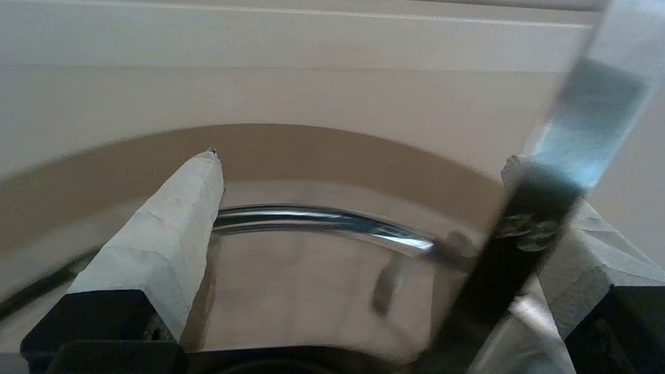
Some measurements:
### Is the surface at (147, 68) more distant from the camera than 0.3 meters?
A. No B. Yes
A.

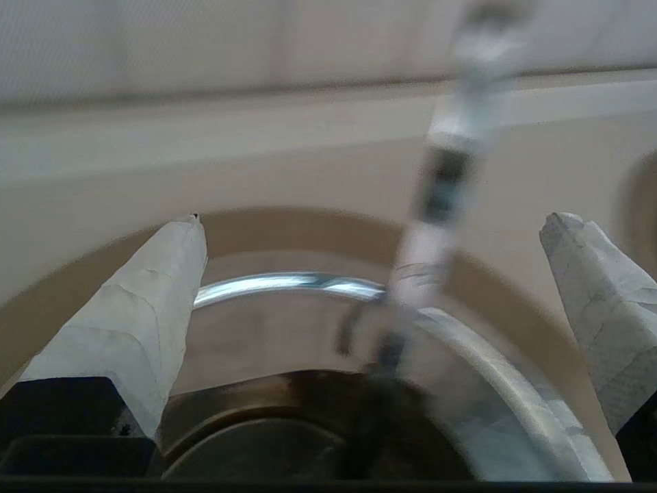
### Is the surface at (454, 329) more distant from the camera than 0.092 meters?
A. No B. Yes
B.

